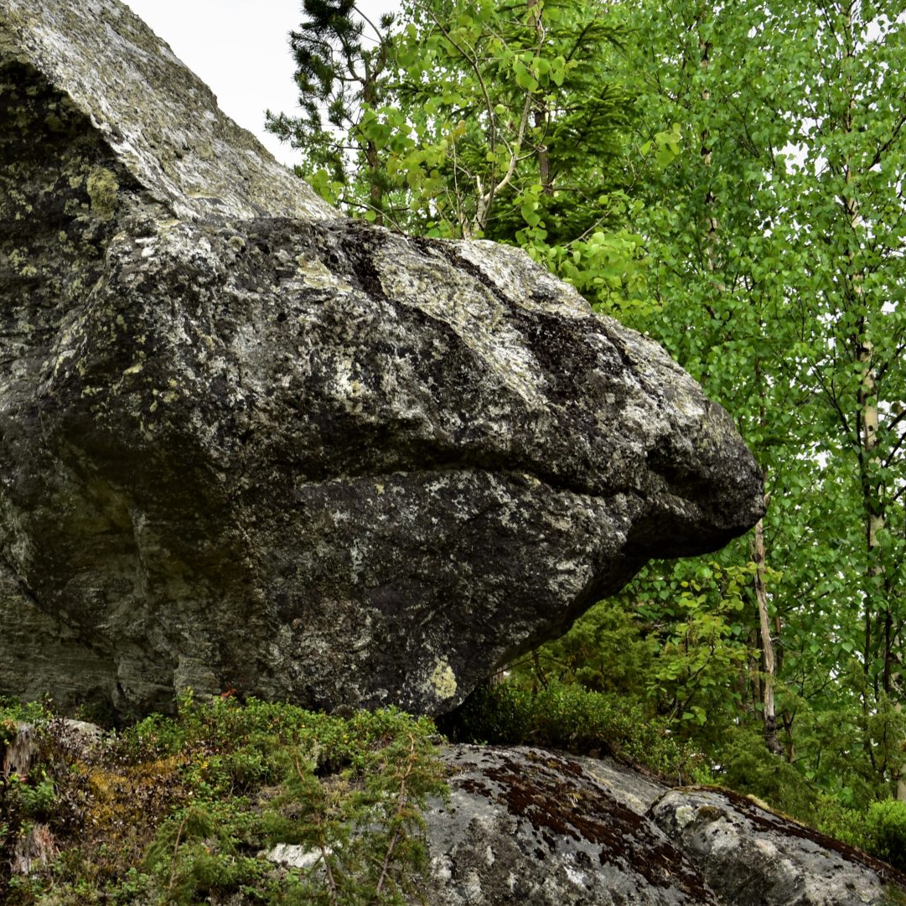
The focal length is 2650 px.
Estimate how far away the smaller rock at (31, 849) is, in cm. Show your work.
Opposite edges: (34, 822), (34, 873)
Real size ≈ 13.6 cm
Size in the image = 873 - 822 = 51 px
Depth = focal length · real size / size in the image = 2650 · 13.6 / 51 = 706.7 cm
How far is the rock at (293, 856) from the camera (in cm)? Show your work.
Opposite edges: (263, 853), (329, 855)
Real size ≈ 17.5 cm
Size in the image = √((329 - 263)² + (855 - 853)²) = 66 px
Depth = focal length · real size / size in the image = 2650 · 17.5 / 66 = 702.7 cm
